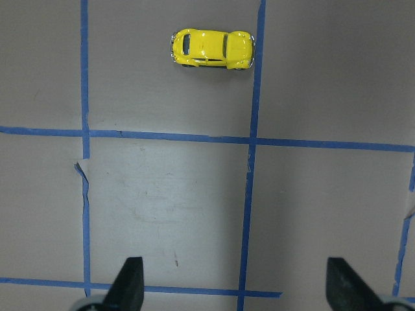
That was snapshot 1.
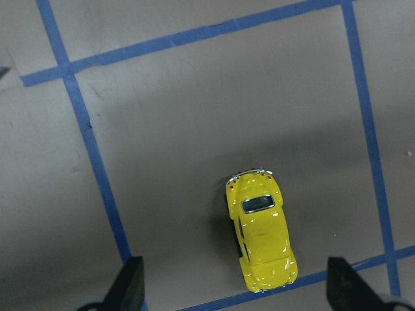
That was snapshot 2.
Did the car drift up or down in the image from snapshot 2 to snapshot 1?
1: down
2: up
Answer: 2: up
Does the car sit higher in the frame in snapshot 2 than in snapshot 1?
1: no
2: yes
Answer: 1: no
